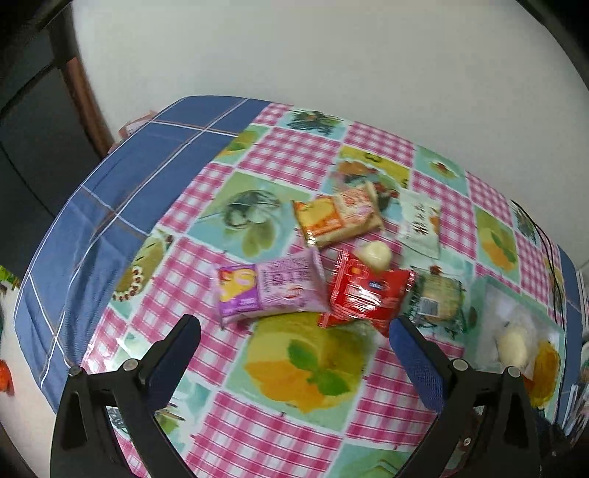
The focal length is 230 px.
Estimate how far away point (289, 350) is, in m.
0.19
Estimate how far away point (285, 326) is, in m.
0.20
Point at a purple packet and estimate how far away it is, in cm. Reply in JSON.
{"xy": [287, 284], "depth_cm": 18.8}
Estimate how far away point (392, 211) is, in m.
0.27
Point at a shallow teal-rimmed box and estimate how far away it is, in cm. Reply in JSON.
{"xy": [479, 288], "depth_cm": 20.6}
